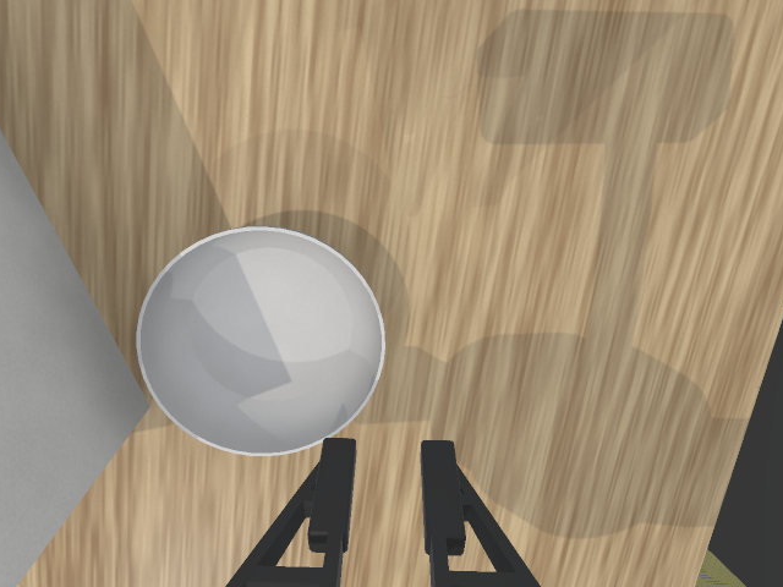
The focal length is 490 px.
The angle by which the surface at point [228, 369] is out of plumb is 90°.
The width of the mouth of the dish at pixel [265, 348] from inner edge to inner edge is 6.9cm.
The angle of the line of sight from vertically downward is 16°.
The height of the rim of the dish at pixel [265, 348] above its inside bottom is 2.0cm.
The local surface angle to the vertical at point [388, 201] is 90°.
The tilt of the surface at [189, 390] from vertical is 26°.
